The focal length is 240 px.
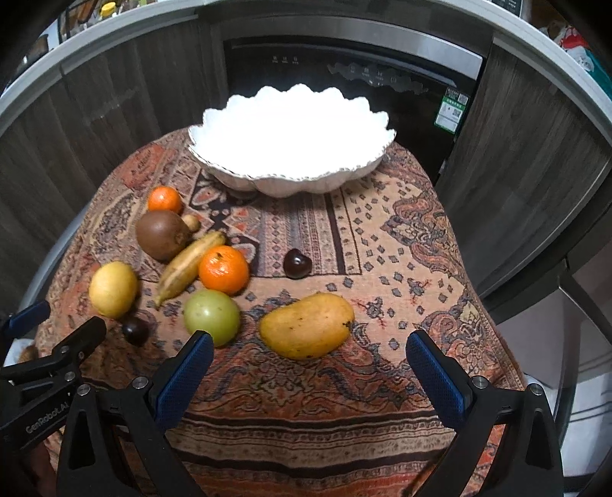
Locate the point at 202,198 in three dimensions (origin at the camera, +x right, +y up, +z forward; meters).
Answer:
(-0.144, 0.087, 0.287)

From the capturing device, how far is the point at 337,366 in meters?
0.19

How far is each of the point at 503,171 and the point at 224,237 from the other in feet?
1.66

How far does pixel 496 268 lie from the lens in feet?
1.67

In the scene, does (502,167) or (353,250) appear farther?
(502,167)

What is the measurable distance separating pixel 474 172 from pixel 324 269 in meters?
0.40

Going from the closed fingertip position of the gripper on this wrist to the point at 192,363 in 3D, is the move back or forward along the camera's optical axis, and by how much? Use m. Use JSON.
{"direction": "back", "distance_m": 0.043}

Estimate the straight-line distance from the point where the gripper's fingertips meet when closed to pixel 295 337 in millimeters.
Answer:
47

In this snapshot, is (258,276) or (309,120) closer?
(258,276)

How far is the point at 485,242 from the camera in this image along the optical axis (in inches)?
18.74

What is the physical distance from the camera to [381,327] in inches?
8.04

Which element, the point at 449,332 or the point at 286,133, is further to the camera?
the point at 286,133

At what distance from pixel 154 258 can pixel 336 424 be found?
0.800 feet

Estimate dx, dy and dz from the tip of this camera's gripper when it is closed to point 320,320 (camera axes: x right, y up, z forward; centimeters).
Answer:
(0.7, -0.7, 4.4)

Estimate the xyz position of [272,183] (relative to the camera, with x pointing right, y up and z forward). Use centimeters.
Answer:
(-3.5, 7.6, 21.6)

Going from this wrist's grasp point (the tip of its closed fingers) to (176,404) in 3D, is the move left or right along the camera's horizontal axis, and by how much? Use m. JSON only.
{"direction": "left", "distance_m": 0.051}

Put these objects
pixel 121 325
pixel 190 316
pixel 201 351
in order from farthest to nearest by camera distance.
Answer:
1. pixel 121 325
2. pixel 190 316
3. pixel 201 351

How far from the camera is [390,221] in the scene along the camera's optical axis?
0.27 metres

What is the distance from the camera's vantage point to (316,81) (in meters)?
0.40

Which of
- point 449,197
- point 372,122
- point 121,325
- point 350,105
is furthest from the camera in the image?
point 449,197

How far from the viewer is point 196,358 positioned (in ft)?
0.29

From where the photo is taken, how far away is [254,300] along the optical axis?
21.7 centimetres

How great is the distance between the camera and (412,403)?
165 mm

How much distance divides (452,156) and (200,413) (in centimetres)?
55.8

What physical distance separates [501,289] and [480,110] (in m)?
0.52

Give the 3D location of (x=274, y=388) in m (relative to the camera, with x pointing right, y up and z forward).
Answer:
(-0.029, -0.103, 0.174)

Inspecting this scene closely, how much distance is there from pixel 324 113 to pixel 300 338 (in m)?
0.37
